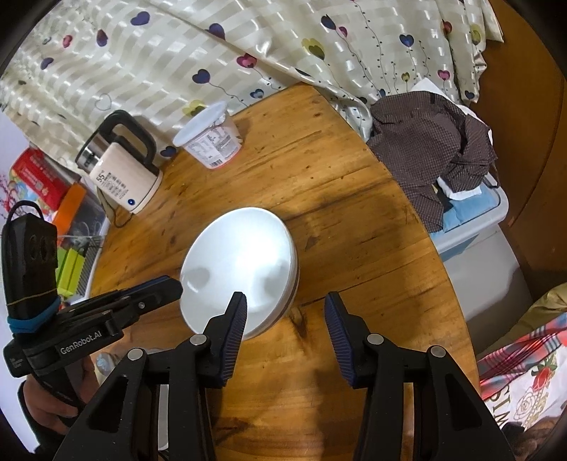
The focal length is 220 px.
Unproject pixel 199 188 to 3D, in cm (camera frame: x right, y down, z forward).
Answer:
(-15.3, -9.5, 36.9)

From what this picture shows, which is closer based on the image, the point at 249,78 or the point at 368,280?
the point at 368,280

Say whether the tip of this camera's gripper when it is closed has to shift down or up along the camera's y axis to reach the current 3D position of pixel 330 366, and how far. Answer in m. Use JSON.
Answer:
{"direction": "down", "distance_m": 0.064}

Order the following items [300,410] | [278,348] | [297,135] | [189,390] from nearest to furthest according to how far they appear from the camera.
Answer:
1. [189,390]
2. [300,410]
3. [278,348]
4. [297,135]

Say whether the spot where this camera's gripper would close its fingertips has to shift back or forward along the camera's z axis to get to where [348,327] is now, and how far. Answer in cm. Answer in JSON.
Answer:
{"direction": "back", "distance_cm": 4.3}

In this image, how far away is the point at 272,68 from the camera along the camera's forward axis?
0.434 meters

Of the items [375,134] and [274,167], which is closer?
[274,167]

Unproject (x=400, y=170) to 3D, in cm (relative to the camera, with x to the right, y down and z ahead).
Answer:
(29.3, -17.4, 46.6)

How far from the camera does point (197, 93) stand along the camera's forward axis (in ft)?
1.513

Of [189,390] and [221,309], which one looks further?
[221,309]

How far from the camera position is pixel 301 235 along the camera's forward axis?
223 mm

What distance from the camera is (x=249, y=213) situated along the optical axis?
181 millimetres

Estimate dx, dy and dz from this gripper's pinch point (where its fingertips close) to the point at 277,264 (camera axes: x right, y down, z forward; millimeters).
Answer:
(-5, -19, 27)

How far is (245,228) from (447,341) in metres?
0.192

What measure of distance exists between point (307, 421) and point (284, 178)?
27.2 cm

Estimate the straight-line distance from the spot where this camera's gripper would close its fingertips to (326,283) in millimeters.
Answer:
68

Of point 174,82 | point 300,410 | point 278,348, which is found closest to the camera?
point 300,410

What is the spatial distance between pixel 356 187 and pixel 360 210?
3.1cm

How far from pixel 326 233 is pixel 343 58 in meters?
0.497

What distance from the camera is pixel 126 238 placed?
444 millimetres

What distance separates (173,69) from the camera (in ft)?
1.267

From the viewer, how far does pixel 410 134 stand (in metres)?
0.437

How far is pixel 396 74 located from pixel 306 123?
0.475 meters

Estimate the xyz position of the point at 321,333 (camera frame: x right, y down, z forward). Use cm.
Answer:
(3.2, 7.7, 16.8)

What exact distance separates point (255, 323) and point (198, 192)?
0.300m

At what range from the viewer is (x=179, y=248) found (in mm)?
311

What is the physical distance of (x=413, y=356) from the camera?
6.3 centimetres
